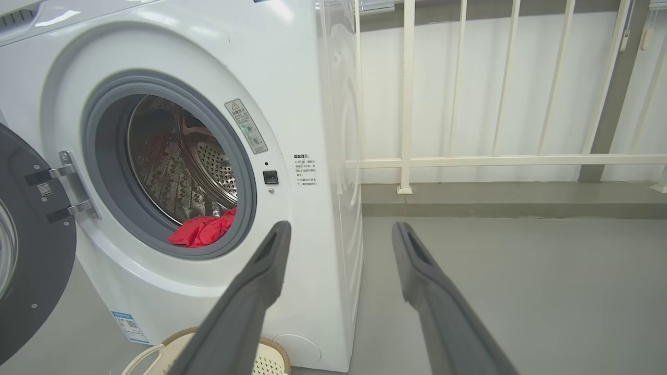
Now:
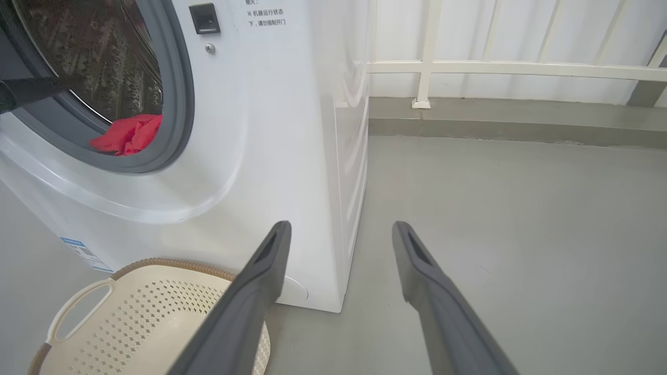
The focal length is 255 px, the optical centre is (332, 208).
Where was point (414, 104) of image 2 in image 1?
[398, 190]
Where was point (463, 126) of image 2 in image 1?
[441, 207]
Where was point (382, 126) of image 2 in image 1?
[373, 209]
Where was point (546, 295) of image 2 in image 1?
[520, 349]
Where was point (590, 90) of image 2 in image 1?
[543, 172]
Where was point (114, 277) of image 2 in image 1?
[165, 343]
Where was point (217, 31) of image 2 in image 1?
[276, 183]
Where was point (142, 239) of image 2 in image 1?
[190, 311]
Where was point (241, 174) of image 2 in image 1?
hidden
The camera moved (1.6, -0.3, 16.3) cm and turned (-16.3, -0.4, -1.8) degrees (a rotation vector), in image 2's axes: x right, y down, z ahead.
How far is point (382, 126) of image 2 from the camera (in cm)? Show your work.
Match in image 1: (373, 209)
Lens distortion: small
Corrected for the turn = (373, 209) rotated by (16.3, 0.4, 1.8) degrees = (378, 136)
Parallax in y = 136 - 126 = 10 px
Pixels from centre = 136 - 208 = -72 px
Depth = (focal length * move down - pixels from centre * move ahead) / parallax = (255 * (-0.3) - (-72) * 16.3) / 10 = (-76.5 - (-1173.6)) / 10 = 1097.1 / 10 = 109.7 cm
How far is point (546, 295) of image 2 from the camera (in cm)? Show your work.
Match in image 1: (520, 349)
Lens distortion: too large to triangulate
Depth by eye ≈ 49.8 cm
